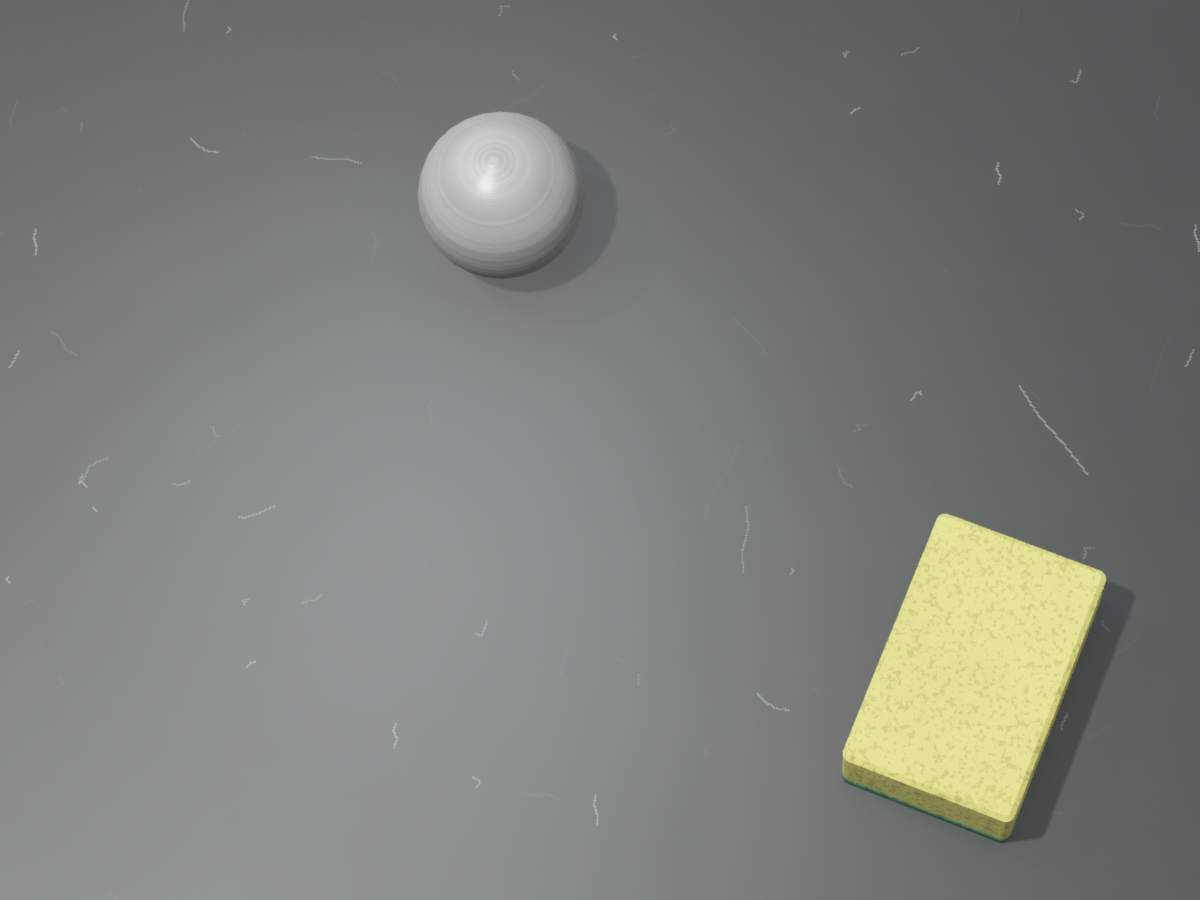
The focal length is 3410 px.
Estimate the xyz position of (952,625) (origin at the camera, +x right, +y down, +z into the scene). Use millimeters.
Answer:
(133, 66, 1289)

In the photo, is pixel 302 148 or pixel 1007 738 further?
pixel 302 148

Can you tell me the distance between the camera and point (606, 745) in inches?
52.02

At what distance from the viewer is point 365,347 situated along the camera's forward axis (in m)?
1.38

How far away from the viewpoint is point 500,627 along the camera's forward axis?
1.34 m

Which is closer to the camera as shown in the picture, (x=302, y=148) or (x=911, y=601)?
(x=911, y=601)

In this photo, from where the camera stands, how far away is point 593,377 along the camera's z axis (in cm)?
137.2

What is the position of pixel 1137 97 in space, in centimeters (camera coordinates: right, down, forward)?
(22.1, -14.5, 139.8)

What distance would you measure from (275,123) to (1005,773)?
1.353 feet

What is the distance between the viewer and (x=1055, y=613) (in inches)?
50.71

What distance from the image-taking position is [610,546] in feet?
4.42

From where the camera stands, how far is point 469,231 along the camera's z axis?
1338 mm

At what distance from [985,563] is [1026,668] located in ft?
0.14

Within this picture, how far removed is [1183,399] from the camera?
1.35 meters

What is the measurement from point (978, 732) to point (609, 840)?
0.15m

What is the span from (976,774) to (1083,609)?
0.08 m

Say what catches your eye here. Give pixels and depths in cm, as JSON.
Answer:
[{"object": "ball", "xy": [501, 195], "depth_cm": 133.1}]
